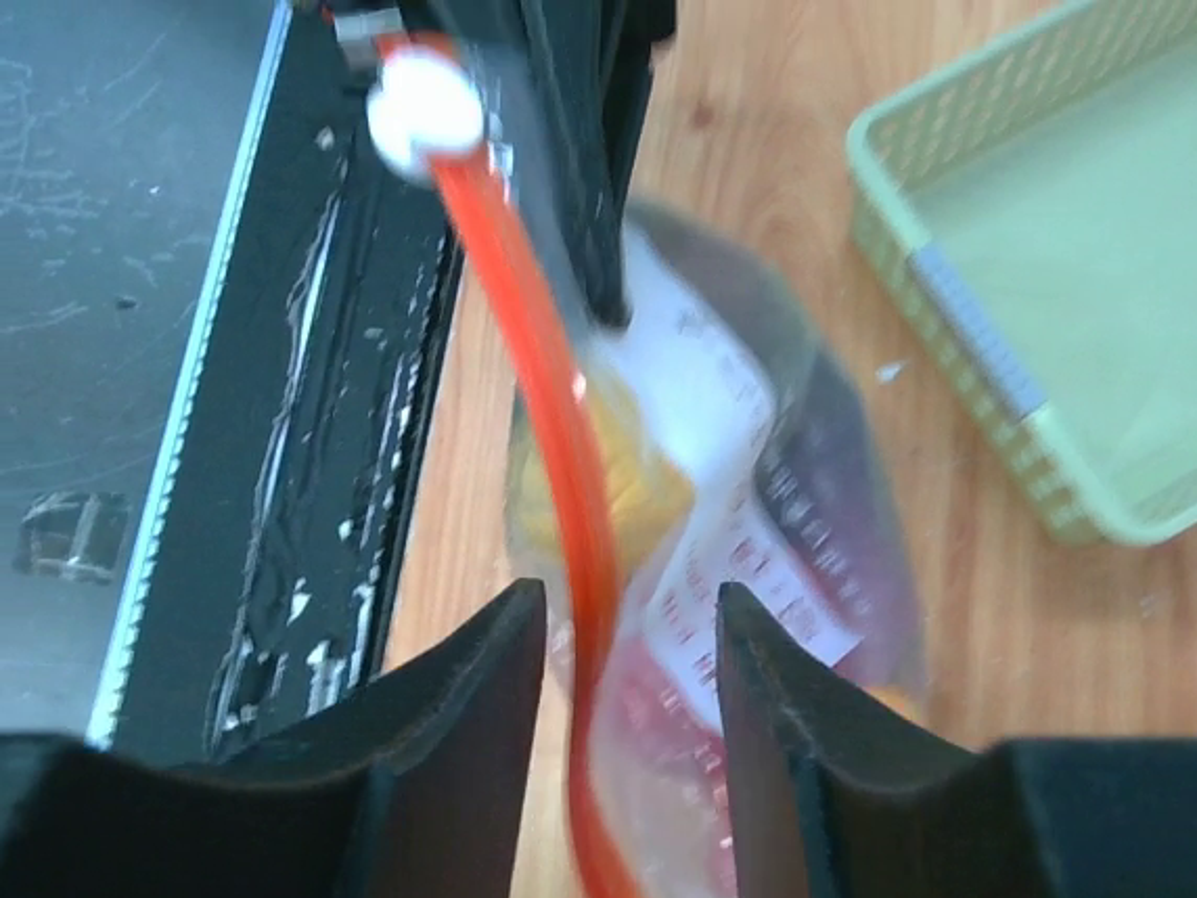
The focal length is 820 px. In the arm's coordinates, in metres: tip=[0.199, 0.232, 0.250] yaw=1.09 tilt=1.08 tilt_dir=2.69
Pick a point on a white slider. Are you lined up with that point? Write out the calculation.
White slider: at (425, 109)
Where the gripper would land if lowered straight down: (628, 603)
Error right in the picture ≈ -0.027 m
Error up in the picture ≈ 0.068 m
Picture right, in the arm's axes = (cos(yaw), sin(yaw)) = (cos(1.09), sin(1.09)) = (0.462, 0.887)
Picture up, in the arm's axes = (-sin(yaw), cos(yaw)) = (-0.887, 0.462)
Move = error right × picture right + error up × picture up = -0.027 × (0.462, 0.887) + 0.068 × (-0.887, 0.462) = (-0.073, 0.007) m
Target = tip + move = (0.199, 0.232) + (-0.073, 0.007) = (0.126, 0.239) m
Distance to move = √((-0.073)² + 0.007²) = 0.073 m
Lined up (within 0.02 m)? 0.073 ≥ 0.02, so no
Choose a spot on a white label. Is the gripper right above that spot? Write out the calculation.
White label: at (704, 396)
Where the gripper would land if lowered straight down: (628, 603)
Error right in the picture ≈ 0.014 m
Error up in the picture ≈ 0.040 m
Picture right, in the arm's axes = (cos(yaw), sin(yaw)) = (cos(1.09), sin(1.09)) = (0.462, 0.887)
Picture up, in the arm's axes = (-sin(yaw), cos(yaw)) = (-0.887, 0.462)
Move = error right × picture right + error up × picture up = 0.014 × (0.462, 0.887) + 0.040 × (-0.887, 0.462) = (-0.029, 0.031) m
Target = tip + move = (0.199, 0.232) + (-0.029, 0.031) = (0.170, 0.263) m
Distance to move = √((-0.029)² + 0.031²) = 0.042 m
Lined up (within 0.02 m)? 0.042 ≥ 0.02, so no
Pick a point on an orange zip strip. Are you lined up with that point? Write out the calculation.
Orange zip strip: at (490, 229)
Where the gripper would land if lowered straight down: (628, 603)
Error right in the picture ≈ -0.019 m
Error up in the picture ≈ 0.056 m
Picture right, in the arm's axes = (cos(yaw), sin(yaw)) = (cos(1.09), sin(1.09)) = (0.462, 0.887)
Picture up, in the arm's axes = (-sin(yaw), cos(yaw)) = (-0.887, 0.462)
Move = error right × picture right + error up × picture up = -0.019 × (0.462, 0.887) + 0.056 × (-0.887, 0.462) = (-0.058, 0.009) m
Target = tip + move = (0.199, 0.232) + (-0.058, 0.009) = (0.141, 0.241) m
Distance to move = √((-0.058)² + 0.009²) = 0.059 m
Lined up (within 0.02 m)? 0.059 ≥ 0.02, so no
